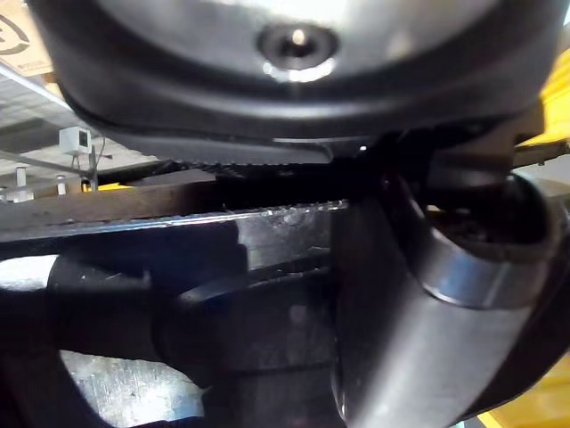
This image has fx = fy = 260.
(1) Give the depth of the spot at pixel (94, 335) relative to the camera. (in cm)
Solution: 12.5 centimeters.
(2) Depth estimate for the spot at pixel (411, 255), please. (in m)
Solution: 0.053 meters.
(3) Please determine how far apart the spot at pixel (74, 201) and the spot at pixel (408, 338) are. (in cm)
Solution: 12.0 centimeters.
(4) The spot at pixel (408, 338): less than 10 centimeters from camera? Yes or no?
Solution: Yes.
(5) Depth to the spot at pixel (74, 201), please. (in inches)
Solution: 3.9 inches.
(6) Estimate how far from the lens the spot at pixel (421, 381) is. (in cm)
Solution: 6.4 centimeters.
